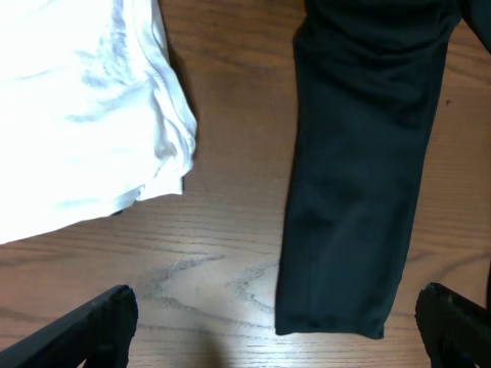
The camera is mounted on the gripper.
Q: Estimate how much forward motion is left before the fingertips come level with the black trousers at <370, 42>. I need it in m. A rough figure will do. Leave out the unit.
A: 0.28
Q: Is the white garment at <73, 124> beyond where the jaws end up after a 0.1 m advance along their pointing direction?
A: Yes
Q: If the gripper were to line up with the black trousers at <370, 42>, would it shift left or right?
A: right
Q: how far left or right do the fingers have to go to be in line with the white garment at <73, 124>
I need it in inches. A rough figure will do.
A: left by 6
